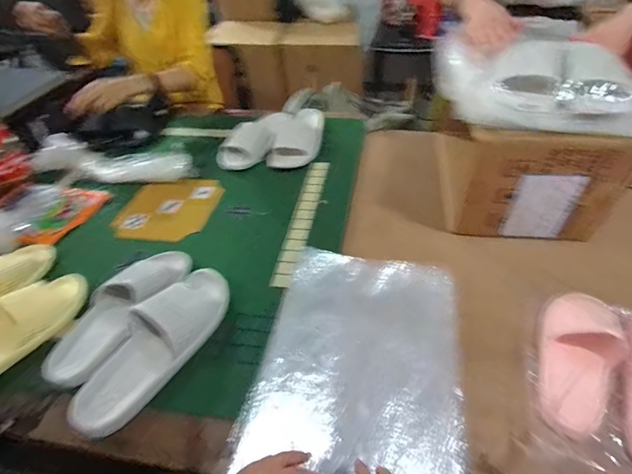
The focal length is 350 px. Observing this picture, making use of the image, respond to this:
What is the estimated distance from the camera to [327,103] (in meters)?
1.262

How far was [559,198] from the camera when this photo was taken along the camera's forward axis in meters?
0.607

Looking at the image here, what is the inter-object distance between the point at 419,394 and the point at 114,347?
479 mm

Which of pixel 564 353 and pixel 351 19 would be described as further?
pixel 351 19

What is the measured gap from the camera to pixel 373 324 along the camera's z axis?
61.0 cm

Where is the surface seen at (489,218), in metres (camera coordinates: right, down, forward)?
(0.337, -0.035, 0.652)

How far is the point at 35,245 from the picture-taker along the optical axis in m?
0.761

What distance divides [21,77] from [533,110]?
129.5 centimetres

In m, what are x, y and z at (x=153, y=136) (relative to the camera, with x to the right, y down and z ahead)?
(-0.454, -0.287, 1.059)

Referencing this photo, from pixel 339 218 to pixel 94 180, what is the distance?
628 mm

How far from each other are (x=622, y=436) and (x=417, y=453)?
0.278 metres

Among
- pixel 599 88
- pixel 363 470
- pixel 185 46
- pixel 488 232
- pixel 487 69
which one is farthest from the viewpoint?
pixel 185 46

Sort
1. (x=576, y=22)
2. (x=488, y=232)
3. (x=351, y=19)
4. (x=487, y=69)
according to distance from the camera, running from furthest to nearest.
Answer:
(x=351, y=19) → (x=576, y=22) → (x=488, y=232) → (x=487, y=69)

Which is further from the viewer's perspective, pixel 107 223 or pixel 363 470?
pixel 107 223

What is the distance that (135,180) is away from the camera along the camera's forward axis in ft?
2.989

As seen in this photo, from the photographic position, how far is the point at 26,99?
104.6cm

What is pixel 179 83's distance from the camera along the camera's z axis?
3.373 feet

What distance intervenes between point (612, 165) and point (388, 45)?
175.2cm

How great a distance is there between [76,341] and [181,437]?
9.49 inches

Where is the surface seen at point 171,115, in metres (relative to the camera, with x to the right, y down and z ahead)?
(-0.414, -0.354, 1.079)

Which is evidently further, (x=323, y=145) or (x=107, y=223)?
(x=323, y=145)

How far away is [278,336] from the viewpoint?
586mm

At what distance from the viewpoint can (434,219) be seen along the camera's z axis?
796mm
